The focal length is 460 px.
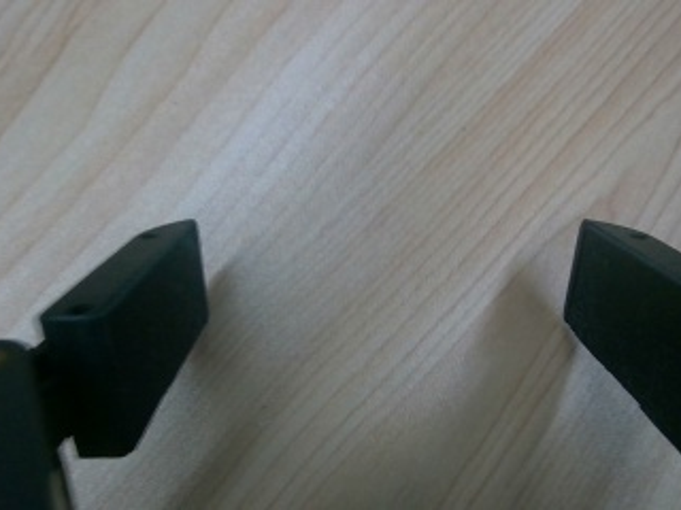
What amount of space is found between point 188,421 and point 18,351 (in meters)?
0.043

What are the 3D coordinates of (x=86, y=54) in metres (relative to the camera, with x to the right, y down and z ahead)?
(-0.067, -0.053, 0.123)

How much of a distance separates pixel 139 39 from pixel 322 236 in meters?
0.075

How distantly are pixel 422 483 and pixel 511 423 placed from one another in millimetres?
22

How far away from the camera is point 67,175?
0.367 feet

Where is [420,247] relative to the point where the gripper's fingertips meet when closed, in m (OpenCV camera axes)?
(0.005, -0.004, -0.005)

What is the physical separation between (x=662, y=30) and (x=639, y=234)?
0.086m

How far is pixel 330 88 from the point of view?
12.0 centimetres

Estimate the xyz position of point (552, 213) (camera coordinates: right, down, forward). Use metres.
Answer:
(0.051, -0.010, 0.109)

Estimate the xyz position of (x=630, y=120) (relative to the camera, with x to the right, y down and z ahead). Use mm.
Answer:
(76, -35, 118)

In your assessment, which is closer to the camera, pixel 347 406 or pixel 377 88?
pixel 347 406

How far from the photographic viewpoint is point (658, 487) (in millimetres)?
91

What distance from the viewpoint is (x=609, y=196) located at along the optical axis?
111 millimetres

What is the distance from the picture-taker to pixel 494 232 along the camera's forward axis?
0.353 feet

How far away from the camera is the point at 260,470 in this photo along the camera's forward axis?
0.302 feet

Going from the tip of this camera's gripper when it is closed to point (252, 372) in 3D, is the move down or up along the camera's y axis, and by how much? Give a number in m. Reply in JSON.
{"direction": "down", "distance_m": 0.023}

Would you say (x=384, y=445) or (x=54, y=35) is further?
(x=54, y=35)

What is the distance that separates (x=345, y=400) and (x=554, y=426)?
1.73 inches

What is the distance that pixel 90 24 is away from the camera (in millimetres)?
126

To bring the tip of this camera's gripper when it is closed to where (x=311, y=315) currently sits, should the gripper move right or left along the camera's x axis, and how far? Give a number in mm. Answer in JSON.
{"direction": "left", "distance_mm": 20}

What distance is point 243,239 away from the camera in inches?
4.21

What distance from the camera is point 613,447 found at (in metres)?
0.093

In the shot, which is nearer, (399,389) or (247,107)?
(399,389)

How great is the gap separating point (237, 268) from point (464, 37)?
88 mm

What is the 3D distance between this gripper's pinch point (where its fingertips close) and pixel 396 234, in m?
0.008
